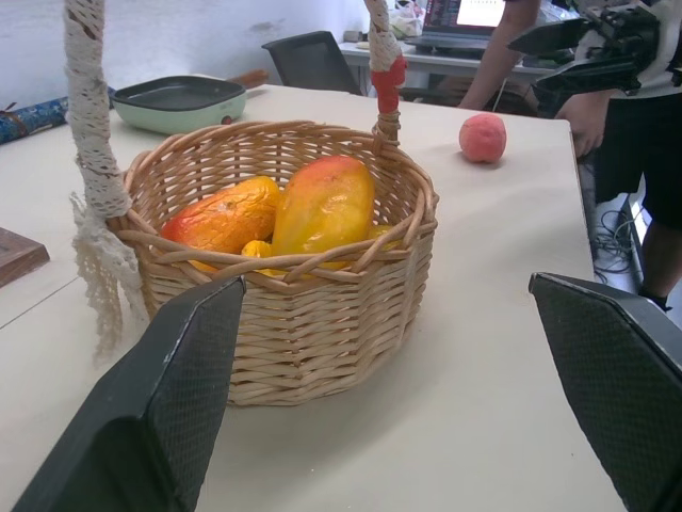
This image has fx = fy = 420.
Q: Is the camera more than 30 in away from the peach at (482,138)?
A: No.
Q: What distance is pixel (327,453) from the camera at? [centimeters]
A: 21.4
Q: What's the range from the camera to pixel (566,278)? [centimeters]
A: 8.9
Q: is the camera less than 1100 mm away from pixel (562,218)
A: Yes.
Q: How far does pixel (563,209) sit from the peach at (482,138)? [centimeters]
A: 14.2
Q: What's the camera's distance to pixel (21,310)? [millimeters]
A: 309
